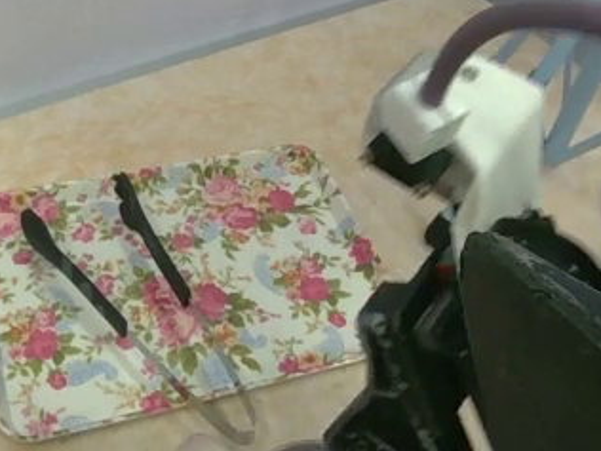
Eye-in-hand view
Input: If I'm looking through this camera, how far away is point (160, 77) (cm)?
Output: It's roughly 77.6 centimetres from the lens.
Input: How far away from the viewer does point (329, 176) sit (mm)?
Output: Looks like 722 millimetres.
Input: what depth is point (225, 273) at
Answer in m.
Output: The depth is 0.626 metres.
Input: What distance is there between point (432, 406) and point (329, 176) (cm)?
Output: Roughly 44.4 centimetres.
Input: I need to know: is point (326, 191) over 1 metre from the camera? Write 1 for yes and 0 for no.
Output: 0
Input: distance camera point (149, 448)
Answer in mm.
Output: Roughly 528 millimetres.
